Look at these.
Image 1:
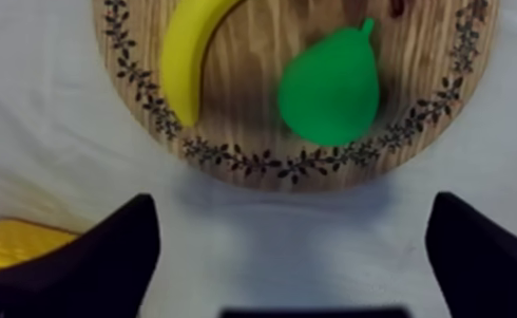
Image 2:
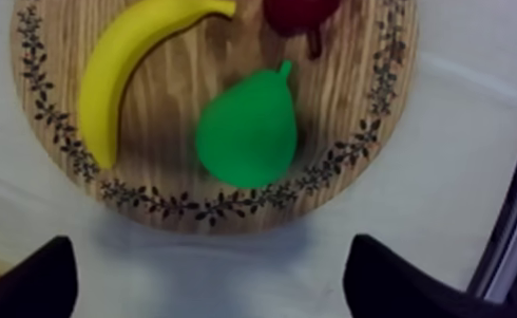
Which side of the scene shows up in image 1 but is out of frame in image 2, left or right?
left

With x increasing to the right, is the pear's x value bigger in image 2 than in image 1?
no

